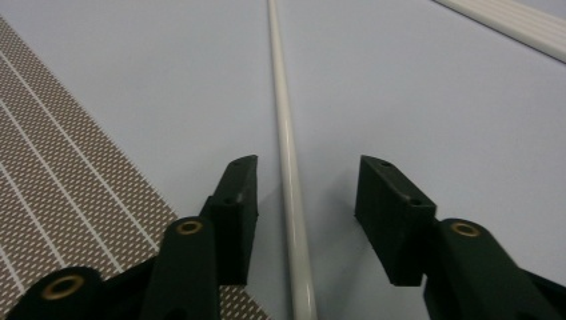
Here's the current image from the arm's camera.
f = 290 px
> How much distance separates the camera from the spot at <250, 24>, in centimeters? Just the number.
17.4
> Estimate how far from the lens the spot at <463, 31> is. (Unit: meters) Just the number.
0.171
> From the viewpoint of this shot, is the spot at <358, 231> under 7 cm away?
No
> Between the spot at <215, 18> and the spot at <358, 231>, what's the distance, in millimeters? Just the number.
150
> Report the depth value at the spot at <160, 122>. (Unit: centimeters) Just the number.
13.4
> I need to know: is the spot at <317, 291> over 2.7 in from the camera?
Yes
